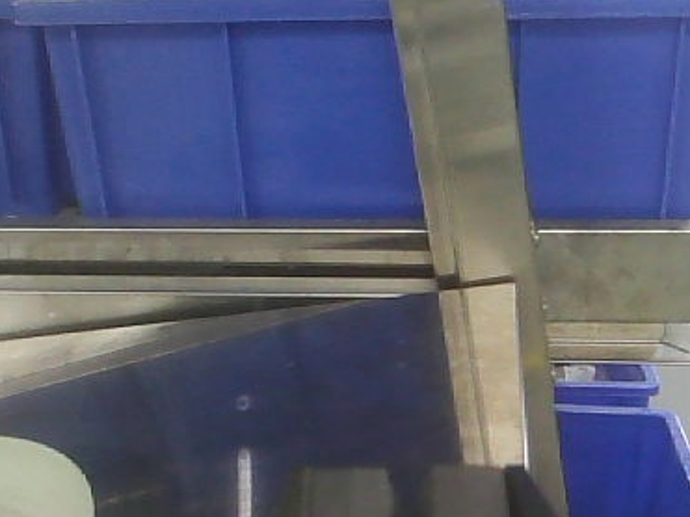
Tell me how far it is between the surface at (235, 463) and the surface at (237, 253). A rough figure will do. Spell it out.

Twenty-three centimetres

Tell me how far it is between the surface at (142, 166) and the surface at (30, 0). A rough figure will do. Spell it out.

Thirteen centimetres

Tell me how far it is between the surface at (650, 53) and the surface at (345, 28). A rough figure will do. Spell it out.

Twenty centimetres

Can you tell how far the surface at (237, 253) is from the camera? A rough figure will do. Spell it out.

Sixty-three centimetres

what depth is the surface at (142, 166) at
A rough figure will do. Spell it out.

Sixty-five centimetres

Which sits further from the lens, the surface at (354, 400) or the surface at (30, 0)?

The surface at (30, 0)

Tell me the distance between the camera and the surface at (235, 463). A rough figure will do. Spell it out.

Forty-three centimetres

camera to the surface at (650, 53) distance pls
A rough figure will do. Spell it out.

Fifty-nine centimetres

